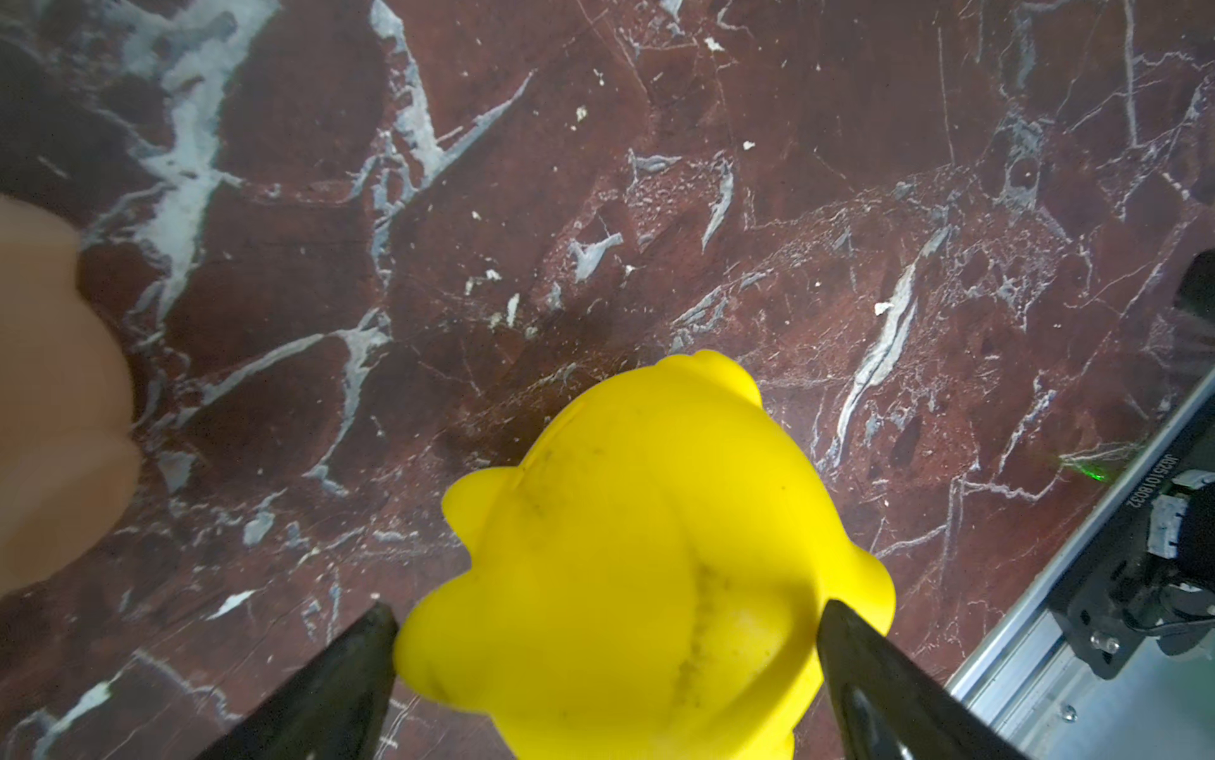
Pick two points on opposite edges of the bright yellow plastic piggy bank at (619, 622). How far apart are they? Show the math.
Physical size ≈ 8.8 cm
Edge pixels: (488, 714), (820, 482)
Size in pixels = sqrt((820 - 488)^2 + (714 - 482)^2) = 405 px
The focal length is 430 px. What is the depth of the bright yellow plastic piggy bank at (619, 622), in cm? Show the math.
Distance = focal length * physical size / size in pixels = 430 * 8.8 / 405 = 9.3 cm
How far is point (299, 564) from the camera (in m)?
0.159
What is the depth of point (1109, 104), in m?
0.240
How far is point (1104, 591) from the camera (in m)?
0.257
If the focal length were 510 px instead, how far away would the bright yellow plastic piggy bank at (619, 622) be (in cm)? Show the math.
Distance = focal length * physical size / size in pixels = 510 * 8.8 / 405 = 11.1 cm
